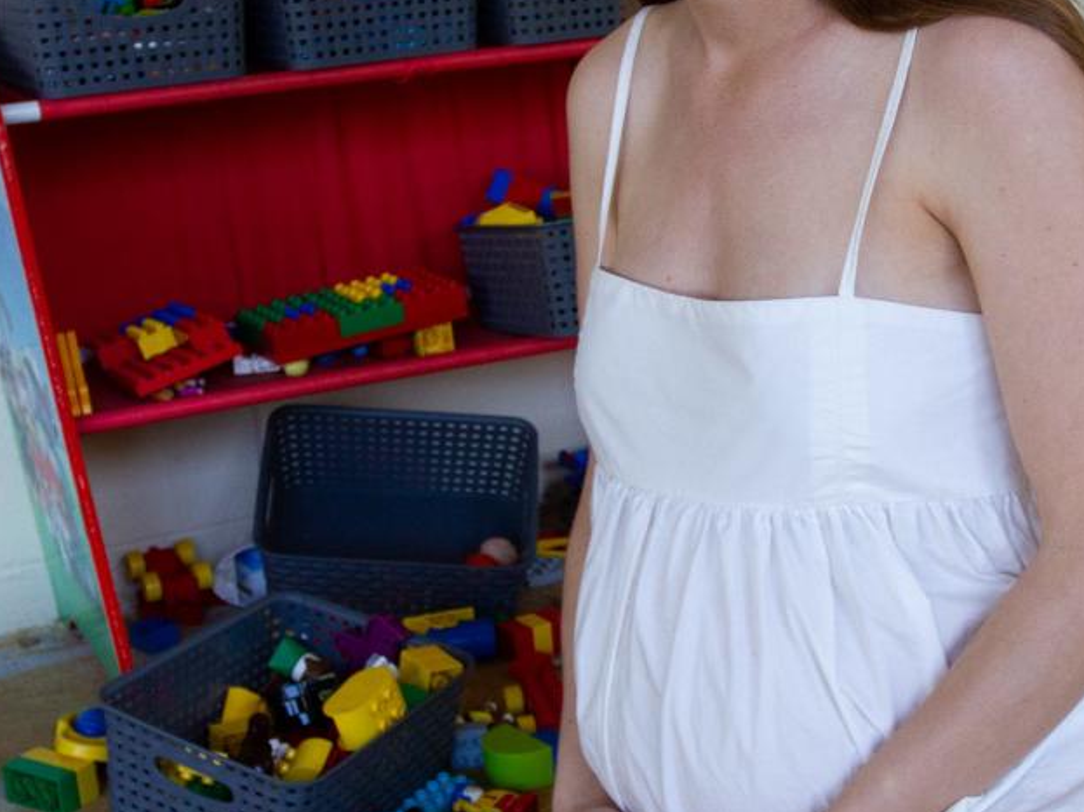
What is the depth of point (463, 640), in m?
2.496
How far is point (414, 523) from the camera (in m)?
2.764
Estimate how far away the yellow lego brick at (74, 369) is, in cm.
235.4
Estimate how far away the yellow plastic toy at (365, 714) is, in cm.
211.9
